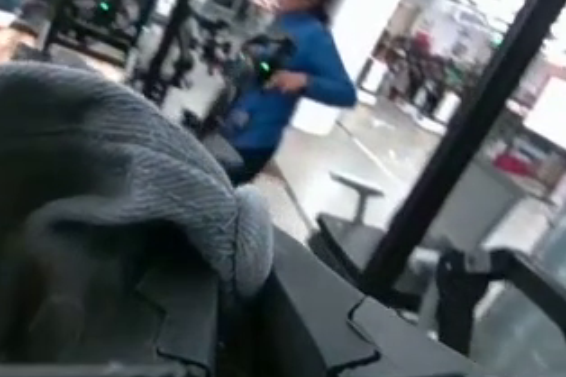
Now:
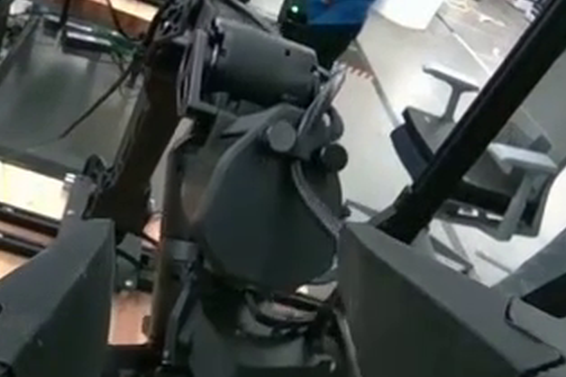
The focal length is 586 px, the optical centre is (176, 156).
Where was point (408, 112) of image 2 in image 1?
[321, 218]
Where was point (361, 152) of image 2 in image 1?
hidden
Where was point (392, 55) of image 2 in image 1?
[300, 161]
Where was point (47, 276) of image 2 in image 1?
on the gripper
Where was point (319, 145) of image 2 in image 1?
moved
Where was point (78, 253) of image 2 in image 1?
on the gripper
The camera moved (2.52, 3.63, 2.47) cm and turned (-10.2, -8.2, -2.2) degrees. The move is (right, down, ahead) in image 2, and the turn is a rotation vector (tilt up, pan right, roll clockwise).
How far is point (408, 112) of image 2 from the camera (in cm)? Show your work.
Same point in image 1: (321, 218)
Lens distortion: small
Corrected for the turn = (321, 218) rotated by (10.2, 8.2, 2.2) degrees = (413, 121)
Disparity in y = 121 − 112 = 9 px, too small to triangulate
Depth ≈ 257.9 cm
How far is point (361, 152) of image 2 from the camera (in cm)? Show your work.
Same point in image 1: hidden, so can't triangulate
Depth ≈ 336.5 cm
